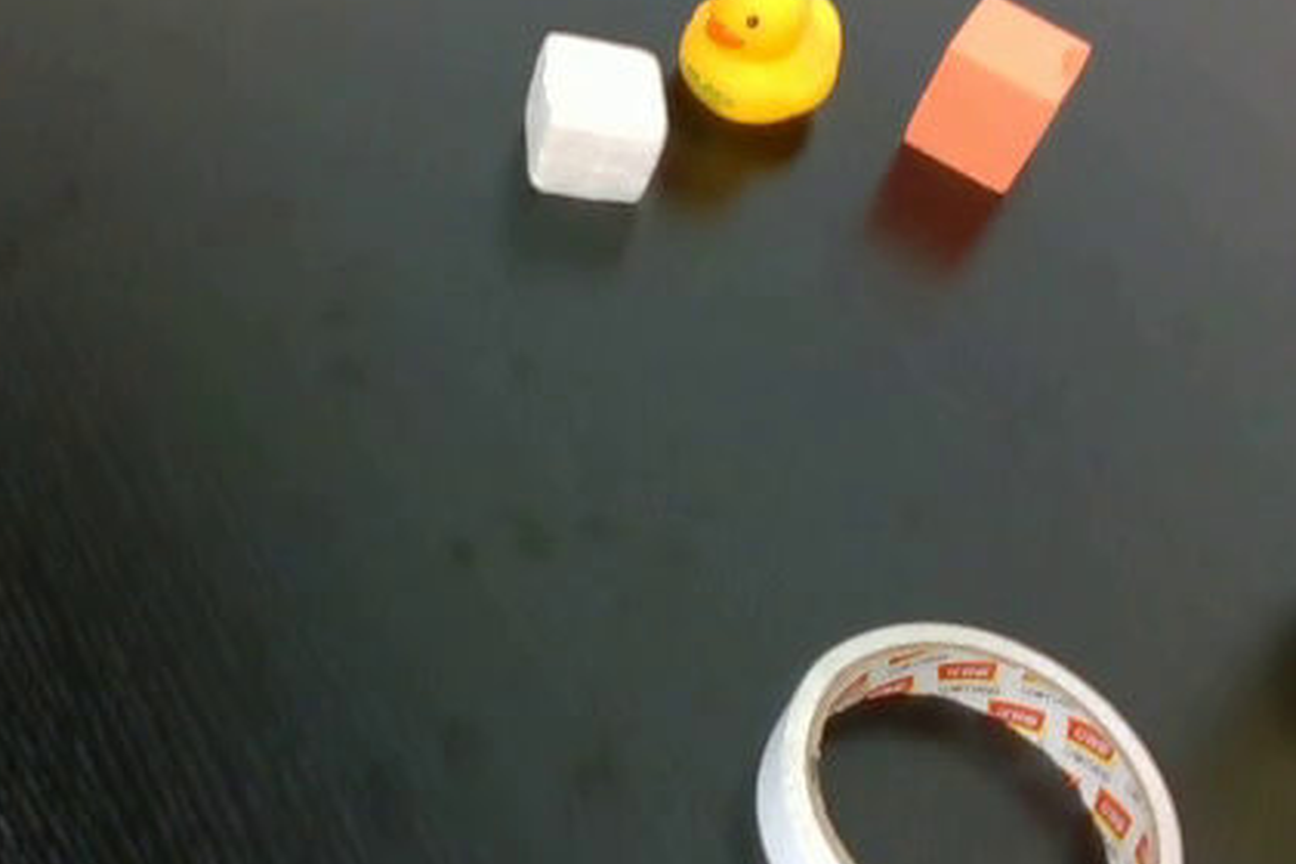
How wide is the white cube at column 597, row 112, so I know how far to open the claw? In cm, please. 3.7
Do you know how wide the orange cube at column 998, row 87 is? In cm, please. 3.4
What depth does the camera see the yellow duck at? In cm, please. 50.1
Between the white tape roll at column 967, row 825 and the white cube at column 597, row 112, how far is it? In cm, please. 20.1
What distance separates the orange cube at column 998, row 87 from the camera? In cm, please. 51.1
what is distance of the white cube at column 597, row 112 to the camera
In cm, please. 47.4
